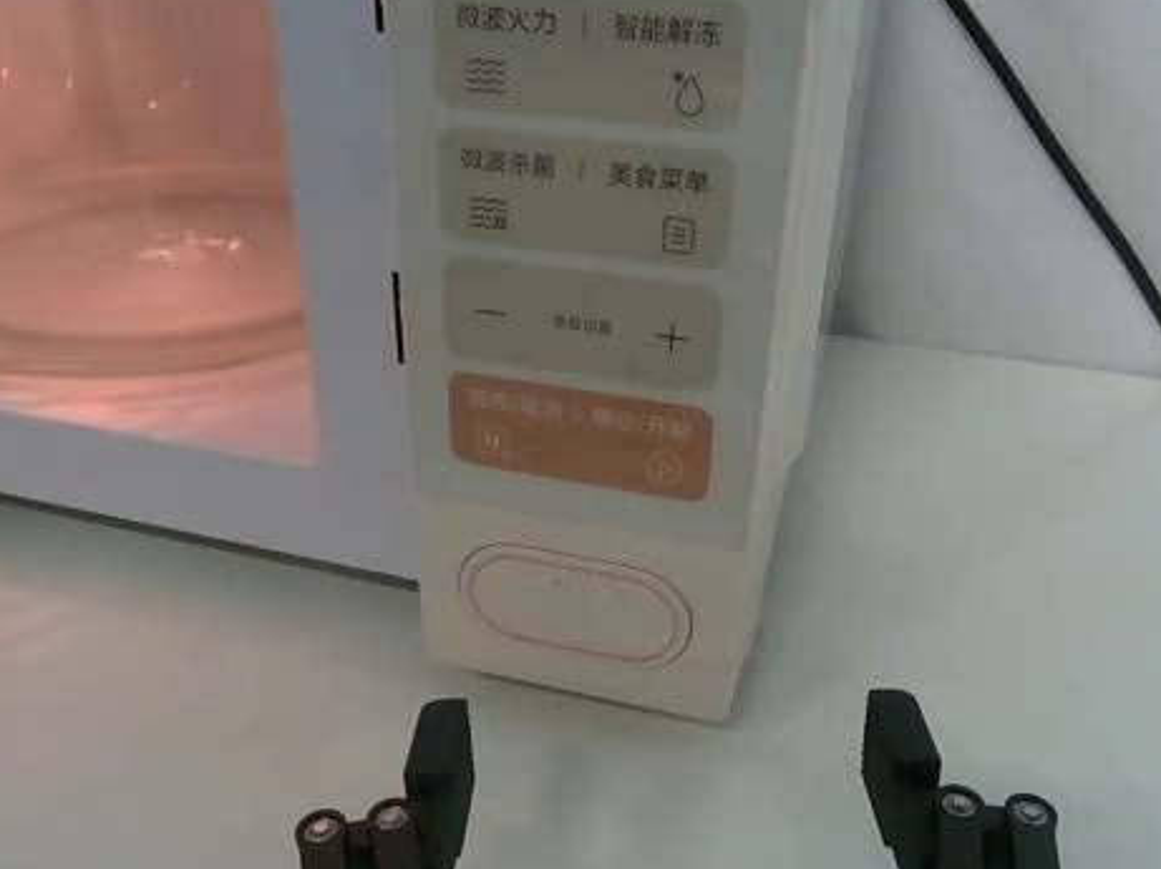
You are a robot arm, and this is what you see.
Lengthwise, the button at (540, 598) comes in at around 5.7 cm.
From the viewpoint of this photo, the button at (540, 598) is 23.7 cm away.
